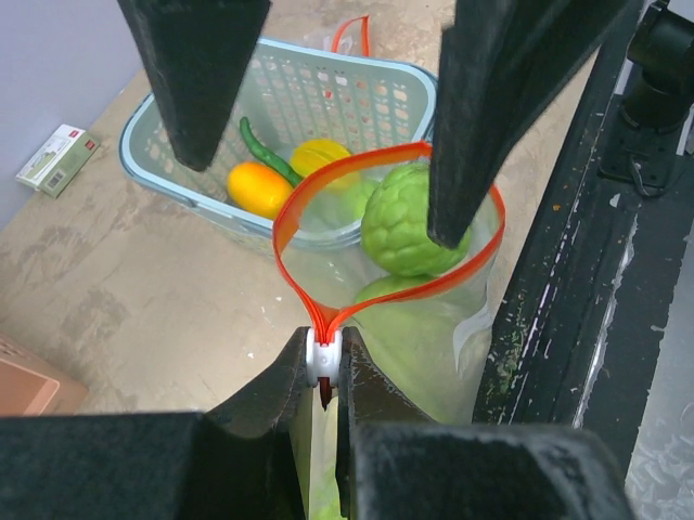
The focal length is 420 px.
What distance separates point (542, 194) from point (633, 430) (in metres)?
0.261

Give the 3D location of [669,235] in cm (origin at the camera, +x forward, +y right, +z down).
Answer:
(43.3, 33.0, -2.9)

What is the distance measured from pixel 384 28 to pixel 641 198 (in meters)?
0.451

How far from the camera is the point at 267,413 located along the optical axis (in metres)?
0.076

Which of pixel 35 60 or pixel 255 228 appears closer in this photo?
pixel 255 228

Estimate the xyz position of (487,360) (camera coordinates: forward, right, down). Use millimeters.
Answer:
(435, 140, 100)

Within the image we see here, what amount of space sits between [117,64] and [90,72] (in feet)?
0.167

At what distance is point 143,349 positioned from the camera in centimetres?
50.3

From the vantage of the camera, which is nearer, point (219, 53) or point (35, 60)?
point (219, 53)

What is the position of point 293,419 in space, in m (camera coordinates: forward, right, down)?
(0.071, -0.010, 0.026)

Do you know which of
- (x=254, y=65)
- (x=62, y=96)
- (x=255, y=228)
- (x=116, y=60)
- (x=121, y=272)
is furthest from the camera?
(x=116, y=60)

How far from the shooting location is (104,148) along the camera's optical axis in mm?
670

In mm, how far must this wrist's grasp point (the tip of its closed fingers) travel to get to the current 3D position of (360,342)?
25

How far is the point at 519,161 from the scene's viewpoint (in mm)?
515

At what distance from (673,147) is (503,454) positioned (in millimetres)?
582

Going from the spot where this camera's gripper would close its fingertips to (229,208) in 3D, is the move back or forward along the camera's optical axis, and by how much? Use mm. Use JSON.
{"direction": "forward", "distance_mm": 204}

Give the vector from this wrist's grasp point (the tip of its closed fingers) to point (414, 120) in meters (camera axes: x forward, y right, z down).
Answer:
(0.266, 0.069, -0.166)

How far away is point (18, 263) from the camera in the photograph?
59.9cm

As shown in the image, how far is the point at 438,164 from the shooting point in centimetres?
9.1

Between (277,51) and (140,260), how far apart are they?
0.323 meters

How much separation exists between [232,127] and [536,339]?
42.6cm

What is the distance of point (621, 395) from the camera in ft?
1.250

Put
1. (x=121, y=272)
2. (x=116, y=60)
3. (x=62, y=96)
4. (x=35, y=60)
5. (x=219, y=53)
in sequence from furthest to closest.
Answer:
(x=116, y=60), (x=62, y=96), (x=35, y=60), (x=121, y=272), (x=219, y=53)

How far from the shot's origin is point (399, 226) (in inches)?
9.67

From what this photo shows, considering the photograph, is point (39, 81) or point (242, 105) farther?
point (39, 81)

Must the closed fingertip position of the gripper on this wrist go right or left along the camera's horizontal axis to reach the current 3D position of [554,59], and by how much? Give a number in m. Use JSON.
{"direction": "right", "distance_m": 0.052}

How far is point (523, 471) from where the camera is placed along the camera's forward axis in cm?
3.0
